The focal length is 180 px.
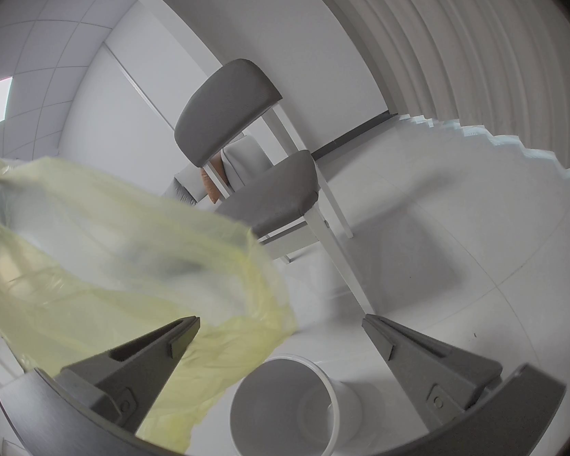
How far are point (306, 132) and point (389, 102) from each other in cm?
90.9

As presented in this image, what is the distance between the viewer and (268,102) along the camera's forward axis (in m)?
0.459

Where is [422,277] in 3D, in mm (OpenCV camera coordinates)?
(415, 146, 438)

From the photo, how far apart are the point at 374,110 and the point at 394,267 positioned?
1.746 m

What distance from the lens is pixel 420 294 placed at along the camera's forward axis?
16.08 inches

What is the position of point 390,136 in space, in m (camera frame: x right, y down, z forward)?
(0.869, -0.749, 1.232)

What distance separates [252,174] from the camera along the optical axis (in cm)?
116.7

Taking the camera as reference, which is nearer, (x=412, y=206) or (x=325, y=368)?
(x=325, y=368)

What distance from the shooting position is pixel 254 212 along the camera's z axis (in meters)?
0.300

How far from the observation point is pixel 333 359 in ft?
1.398

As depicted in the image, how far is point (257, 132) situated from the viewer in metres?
1.045

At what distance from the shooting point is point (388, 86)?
1191 millimetres

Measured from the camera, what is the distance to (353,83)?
4.439ft

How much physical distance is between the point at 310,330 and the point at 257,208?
0.466 m

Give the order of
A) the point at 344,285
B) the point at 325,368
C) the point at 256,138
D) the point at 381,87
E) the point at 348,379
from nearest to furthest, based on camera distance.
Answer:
the point at 348,379 < the point at 325,368 < the point at 344,285 < the point at 256,138 < the point at 381,87

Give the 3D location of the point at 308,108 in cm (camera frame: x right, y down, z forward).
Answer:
(24.0, -118.2, 154.6)

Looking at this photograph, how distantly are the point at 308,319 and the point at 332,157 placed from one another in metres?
1.514

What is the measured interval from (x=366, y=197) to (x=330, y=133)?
3.803 ft

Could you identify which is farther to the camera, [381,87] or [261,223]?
[381,87]

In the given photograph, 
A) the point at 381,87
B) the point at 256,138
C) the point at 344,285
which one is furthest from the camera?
the point at 381,87

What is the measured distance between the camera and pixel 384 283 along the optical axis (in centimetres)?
50.9

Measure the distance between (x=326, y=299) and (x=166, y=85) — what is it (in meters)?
2.347

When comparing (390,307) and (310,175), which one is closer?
(310,175)
